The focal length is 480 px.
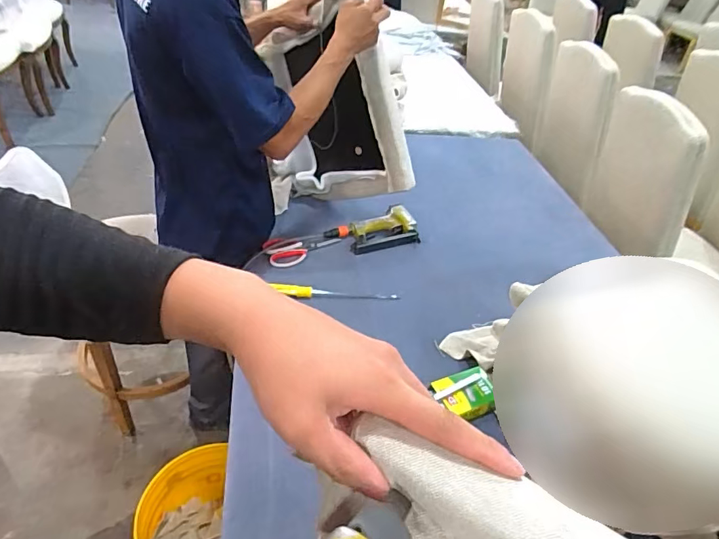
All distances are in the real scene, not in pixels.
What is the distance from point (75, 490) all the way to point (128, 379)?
43.0 centimetres

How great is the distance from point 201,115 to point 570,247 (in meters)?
0.974

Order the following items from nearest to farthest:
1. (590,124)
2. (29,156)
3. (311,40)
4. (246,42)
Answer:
(29,156) < (246,42) < (311,40) < (590,124)

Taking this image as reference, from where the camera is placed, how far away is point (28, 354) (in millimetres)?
1780

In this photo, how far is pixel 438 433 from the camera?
0.283m

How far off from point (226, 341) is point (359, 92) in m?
0.965

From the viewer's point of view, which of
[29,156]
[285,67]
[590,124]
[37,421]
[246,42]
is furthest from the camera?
[590,124]

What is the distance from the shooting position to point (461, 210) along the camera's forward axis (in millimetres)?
1398

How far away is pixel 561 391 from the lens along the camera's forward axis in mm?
852

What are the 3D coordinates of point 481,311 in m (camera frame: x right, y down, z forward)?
(0.276, 0.095, 1.094)

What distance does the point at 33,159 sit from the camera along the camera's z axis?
38.9 centimetres

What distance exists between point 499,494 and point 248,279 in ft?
0.657

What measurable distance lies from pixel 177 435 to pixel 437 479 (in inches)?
58.95

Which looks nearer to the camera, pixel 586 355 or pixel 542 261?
pixel 586 355

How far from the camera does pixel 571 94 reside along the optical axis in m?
1.954

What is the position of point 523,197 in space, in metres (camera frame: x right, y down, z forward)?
(0.508, -0.224, 1.488)

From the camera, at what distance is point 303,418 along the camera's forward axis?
27.0cm

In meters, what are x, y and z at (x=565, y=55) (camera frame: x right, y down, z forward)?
(0.812, -0.846, 1.900)

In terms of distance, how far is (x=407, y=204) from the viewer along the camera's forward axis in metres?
1.370

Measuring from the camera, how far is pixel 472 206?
55.83 inches

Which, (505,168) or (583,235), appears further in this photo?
(505,168)

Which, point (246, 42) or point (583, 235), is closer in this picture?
point (246, 42)

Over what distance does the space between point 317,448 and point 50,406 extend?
1699 millimetres
